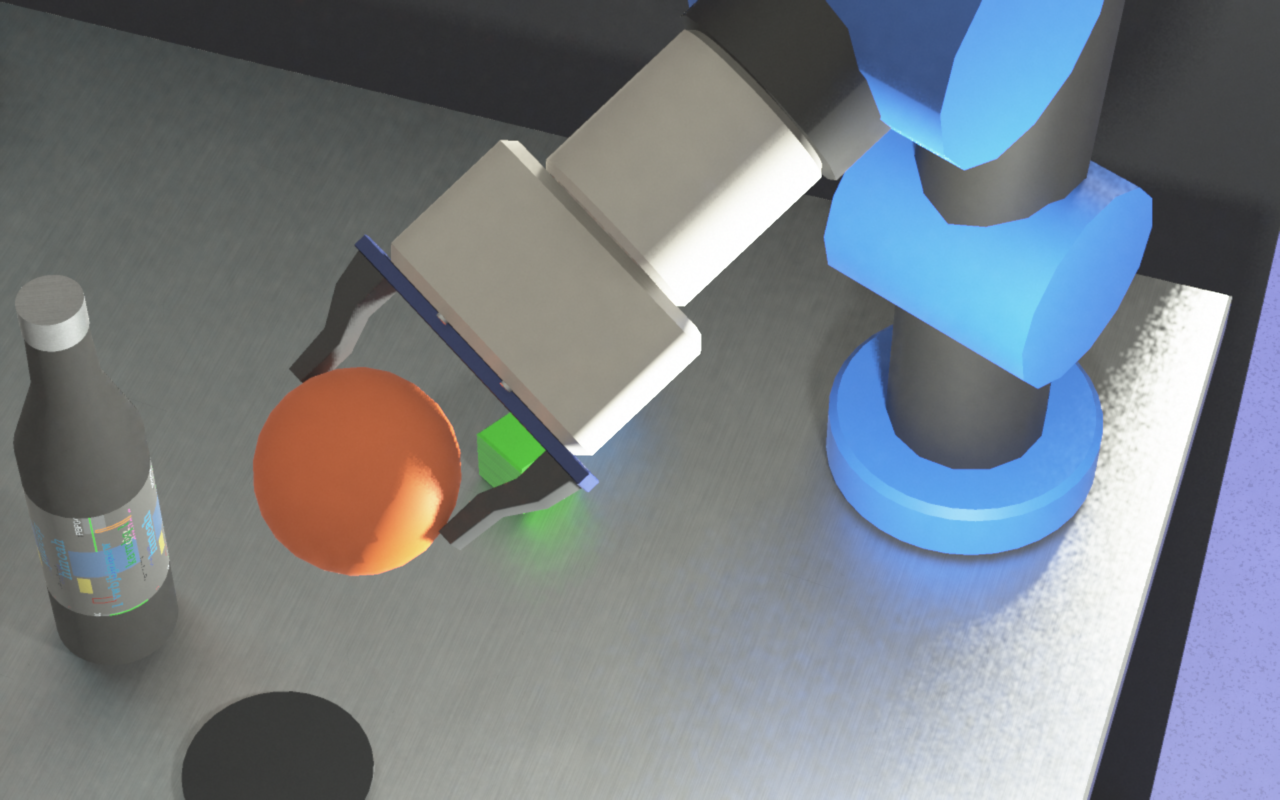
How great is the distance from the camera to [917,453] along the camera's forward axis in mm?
1546

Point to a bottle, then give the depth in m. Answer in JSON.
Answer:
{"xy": [89, 487], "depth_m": 1.403}

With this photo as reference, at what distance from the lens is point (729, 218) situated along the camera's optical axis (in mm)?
1084

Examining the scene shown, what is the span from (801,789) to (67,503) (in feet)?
1.205

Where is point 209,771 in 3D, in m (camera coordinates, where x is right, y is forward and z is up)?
(-0.203, 1.461, -0.176)

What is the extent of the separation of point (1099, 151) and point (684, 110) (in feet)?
2.737

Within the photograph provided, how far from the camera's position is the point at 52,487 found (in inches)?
55.25

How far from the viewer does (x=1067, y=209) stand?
1406 millimetres

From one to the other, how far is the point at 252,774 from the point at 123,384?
26.2cm

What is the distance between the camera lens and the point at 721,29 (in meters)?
1.079

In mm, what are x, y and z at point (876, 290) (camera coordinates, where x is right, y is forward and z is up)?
(113, 1471, 52)

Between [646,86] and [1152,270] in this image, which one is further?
[1152,270]

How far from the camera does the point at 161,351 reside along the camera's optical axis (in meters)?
1.638

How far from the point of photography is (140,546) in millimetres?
1452

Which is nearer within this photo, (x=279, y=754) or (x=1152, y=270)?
(x=279, y=754)

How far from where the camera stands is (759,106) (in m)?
1.075

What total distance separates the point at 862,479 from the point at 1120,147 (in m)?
0.411

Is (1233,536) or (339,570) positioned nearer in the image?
(339,570)
